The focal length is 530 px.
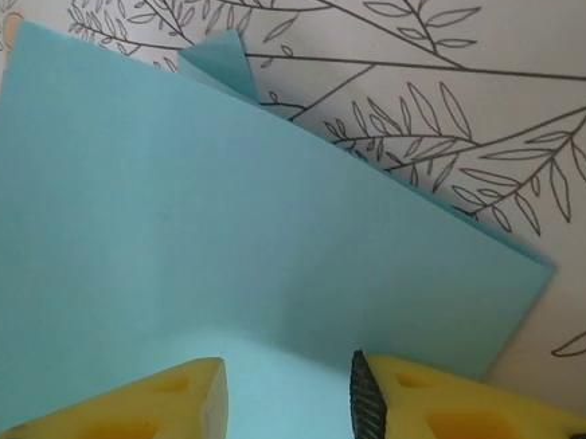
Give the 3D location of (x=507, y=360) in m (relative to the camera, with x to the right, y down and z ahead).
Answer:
(0.035, 0.023, 0.087)

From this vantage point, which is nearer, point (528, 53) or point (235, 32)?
point (528, 53)

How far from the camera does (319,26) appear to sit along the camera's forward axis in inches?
3.75

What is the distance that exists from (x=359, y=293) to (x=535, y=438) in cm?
3.9

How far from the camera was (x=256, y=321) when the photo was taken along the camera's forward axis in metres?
0.112

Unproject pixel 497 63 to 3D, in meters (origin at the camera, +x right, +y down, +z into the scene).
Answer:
(0.032, -0.024, 0.079)

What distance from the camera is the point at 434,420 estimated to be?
0.073m

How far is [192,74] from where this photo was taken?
0.376 ft

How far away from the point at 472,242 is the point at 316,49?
4.5 centimetres

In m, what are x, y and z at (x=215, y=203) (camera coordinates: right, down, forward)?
(-0.016, -0.003, 0.111)

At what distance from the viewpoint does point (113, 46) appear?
12.9cm

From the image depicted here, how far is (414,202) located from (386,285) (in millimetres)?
16

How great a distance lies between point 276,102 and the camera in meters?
0.104

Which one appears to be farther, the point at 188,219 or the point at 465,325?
the point at 188,219

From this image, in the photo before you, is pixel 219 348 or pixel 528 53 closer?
pixel 528 53

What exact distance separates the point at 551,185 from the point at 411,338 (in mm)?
35

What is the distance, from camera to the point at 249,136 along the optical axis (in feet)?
0.338

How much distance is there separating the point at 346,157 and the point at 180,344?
62mm

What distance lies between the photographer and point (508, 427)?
6.9 cm

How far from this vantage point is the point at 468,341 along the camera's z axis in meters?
0.089
